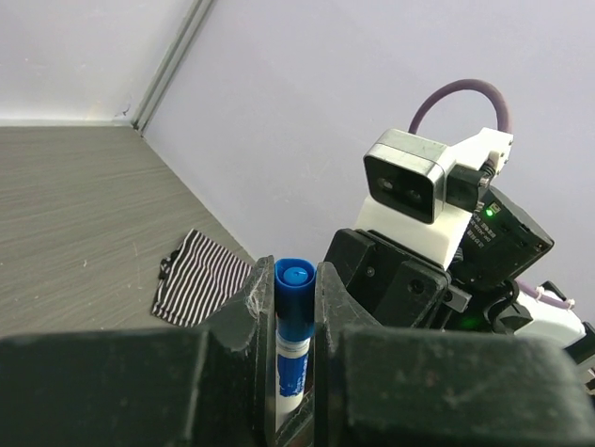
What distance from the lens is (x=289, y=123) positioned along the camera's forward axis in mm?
784

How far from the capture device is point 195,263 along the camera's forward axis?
26.56 inches

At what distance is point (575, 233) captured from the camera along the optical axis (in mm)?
630

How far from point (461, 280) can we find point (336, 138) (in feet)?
1.776

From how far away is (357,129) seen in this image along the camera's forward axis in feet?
2.400

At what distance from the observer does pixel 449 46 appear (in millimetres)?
639

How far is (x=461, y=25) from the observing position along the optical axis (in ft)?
2.052

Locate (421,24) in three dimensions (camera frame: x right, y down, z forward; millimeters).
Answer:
(220, -351, 648)

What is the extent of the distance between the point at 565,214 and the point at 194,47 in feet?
2.686

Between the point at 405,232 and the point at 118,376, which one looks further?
the point at 405,232

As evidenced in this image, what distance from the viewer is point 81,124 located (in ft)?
2.544

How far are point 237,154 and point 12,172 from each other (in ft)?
1.385

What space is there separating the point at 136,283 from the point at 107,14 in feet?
1.603

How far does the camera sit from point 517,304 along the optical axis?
30.8 centimetres

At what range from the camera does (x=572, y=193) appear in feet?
2.026

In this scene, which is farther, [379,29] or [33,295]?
[379,29]

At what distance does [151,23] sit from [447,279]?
2.630 feet

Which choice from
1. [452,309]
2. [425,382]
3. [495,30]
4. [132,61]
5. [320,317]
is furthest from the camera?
[132,61]

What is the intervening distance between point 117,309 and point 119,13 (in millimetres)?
537

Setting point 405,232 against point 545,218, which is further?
point 545,218

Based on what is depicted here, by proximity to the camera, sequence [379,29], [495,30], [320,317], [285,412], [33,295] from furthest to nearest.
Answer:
[379,29]
[495,30]
[33,295]
[285,412]
[320,317]

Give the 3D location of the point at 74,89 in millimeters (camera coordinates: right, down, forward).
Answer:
(-445, -266, 727)

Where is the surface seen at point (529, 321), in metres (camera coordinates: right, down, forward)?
(0.195, 0.082, 0.307)
